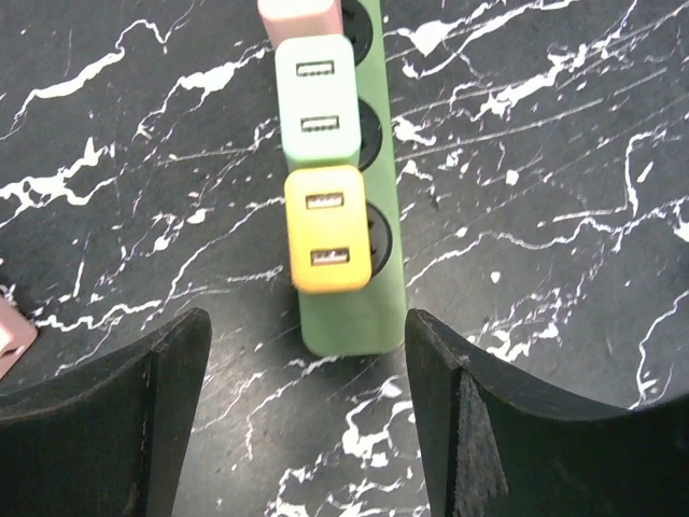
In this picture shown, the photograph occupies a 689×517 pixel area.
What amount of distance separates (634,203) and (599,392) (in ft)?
0.304

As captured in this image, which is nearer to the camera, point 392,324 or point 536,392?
point 536,392

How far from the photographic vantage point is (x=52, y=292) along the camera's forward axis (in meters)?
0.223

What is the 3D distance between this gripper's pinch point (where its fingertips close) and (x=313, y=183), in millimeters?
43

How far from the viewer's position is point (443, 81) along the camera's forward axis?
0.230m

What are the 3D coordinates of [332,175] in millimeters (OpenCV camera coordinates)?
(-4, -27, 149)

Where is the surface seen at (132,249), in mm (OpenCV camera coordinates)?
(-104, -4, 224)

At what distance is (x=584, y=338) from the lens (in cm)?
22.6

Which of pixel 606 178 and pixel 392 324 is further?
pixel 606 178

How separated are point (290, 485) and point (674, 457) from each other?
21.0 centimetres

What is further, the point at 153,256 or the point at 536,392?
the point at 153,256

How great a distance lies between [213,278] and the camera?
22.4 cm

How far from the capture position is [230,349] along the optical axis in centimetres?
22.3

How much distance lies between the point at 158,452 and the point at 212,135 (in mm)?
163

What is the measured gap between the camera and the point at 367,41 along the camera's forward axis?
200 millimetres

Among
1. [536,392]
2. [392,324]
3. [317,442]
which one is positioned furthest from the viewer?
[317,442]

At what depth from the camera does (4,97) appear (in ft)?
0.743

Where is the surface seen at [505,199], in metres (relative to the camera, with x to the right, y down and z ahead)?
(0.077, -0.028, 0.228)

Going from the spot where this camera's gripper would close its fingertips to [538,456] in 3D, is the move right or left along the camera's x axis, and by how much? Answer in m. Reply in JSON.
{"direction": "right", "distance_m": 0.036}

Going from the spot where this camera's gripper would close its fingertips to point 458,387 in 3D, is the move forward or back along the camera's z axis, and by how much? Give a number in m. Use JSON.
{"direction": "back", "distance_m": 0.059}

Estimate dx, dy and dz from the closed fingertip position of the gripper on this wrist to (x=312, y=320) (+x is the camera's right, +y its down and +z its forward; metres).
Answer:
(-0.001, 0.007, 0.047)

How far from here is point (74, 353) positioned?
222 mm

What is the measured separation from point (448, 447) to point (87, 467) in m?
0.068

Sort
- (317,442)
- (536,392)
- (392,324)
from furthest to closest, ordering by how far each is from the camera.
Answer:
(317,442)
(392,324)
(536,392)

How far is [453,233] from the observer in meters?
0.227

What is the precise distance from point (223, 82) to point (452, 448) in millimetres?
201

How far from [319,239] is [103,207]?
0.445 feet
